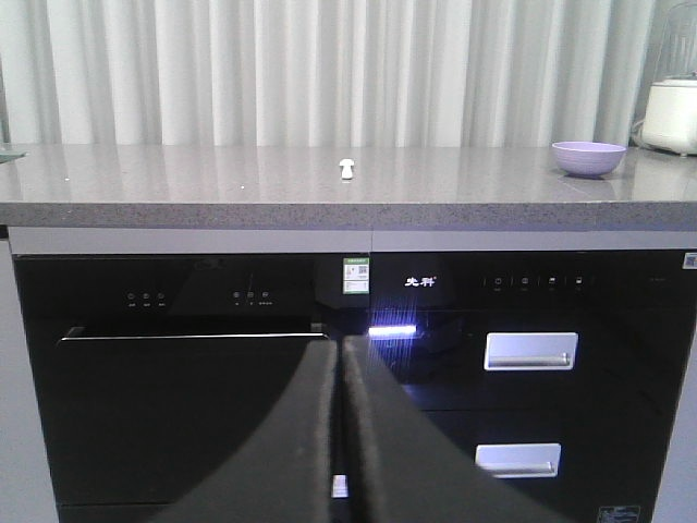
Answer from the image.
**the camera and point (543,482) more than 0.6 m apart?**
yes

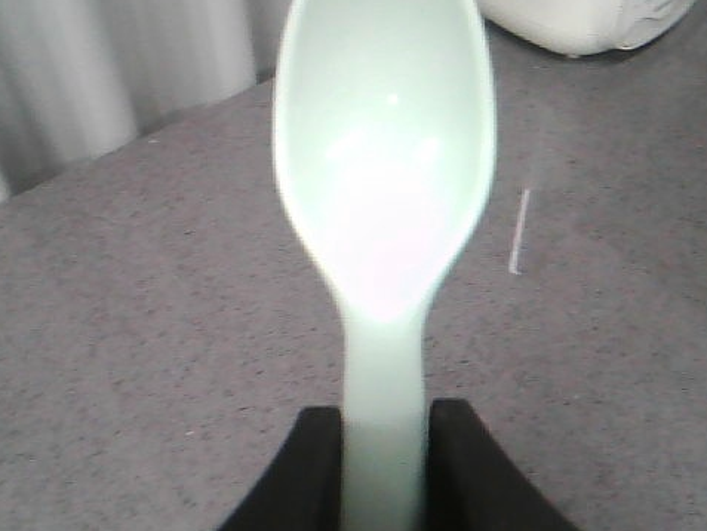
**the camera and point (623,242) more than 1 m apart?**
no

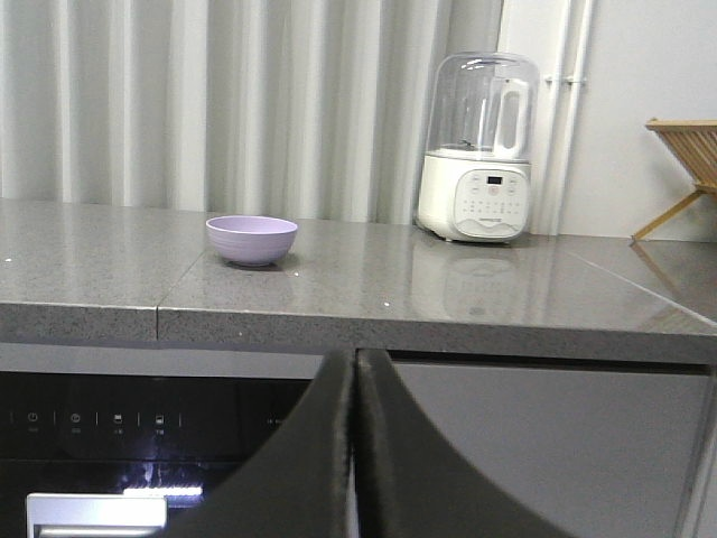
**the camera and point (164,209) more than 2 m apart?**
no

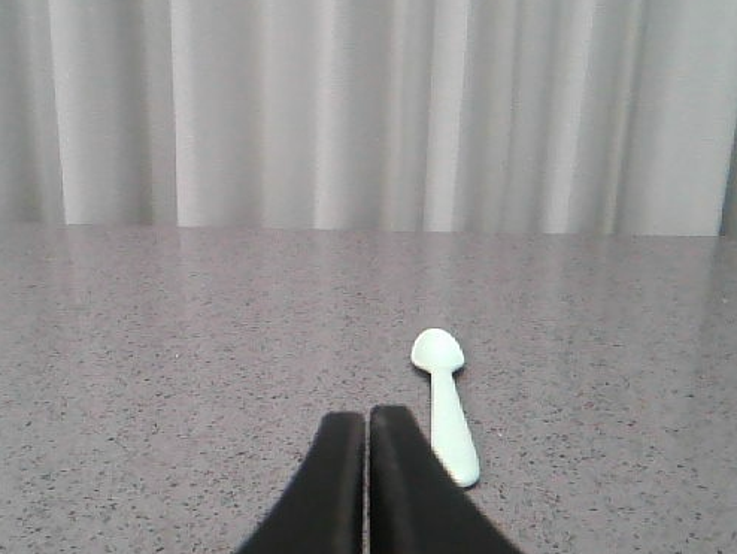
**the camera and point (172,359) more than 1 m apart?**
no

